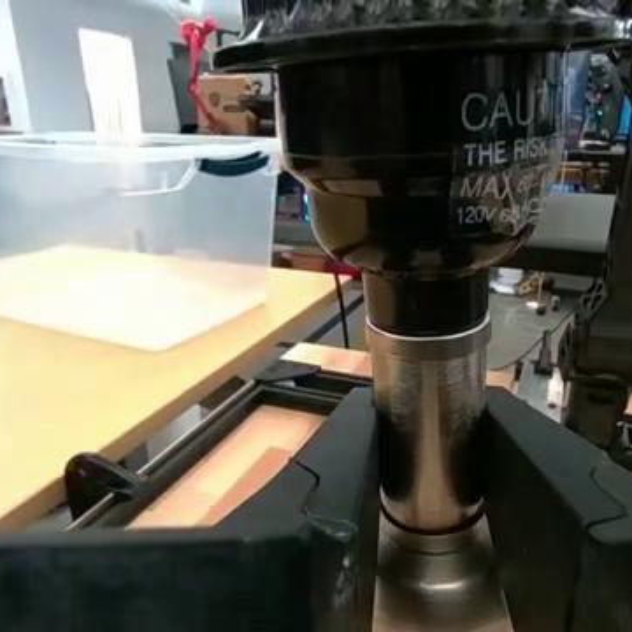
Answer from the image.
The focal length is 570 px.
Input: Along the gripper's own up/down axis, how far is the dark socket at column 430, row 160 from the gripper's pointing line?
a) 5.0 centimeters down b) 5.0 centimeters up
Output: b)
Input: Measure the sideways offset of the dark socket at column 430, row 160 from the jaws.
Output: 0.4 centimeters to the left.
